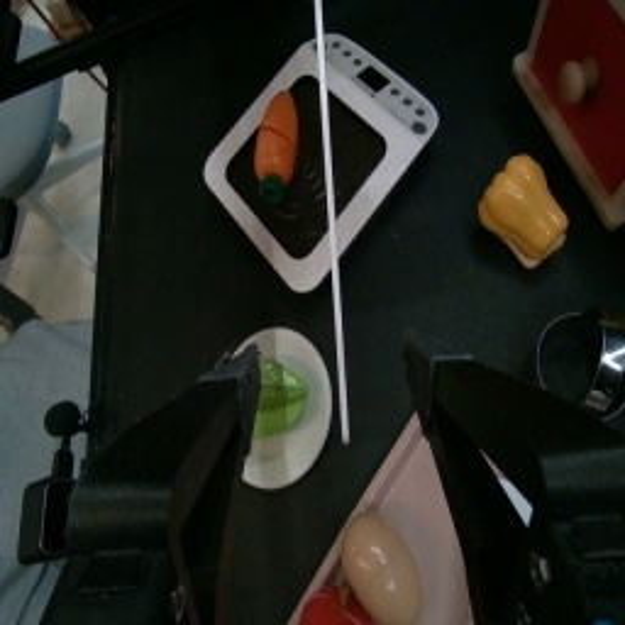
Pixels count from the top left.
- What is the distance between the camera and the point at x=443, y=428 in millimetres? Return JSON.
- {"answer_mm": 120}
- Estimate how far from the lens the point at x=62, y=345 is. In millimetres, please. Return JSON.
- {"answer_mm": 512}
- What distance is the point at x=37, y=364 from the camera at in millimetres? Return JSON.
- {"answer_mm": 508}
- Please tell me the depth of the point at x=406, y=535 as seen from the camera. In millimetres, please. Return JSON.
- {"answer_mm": 257}
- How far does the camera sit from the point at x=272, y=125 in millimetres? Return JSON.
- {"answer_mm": 301}
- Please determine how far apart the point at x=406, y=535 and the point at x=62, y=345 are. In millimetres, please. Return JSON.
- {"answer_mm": 482}
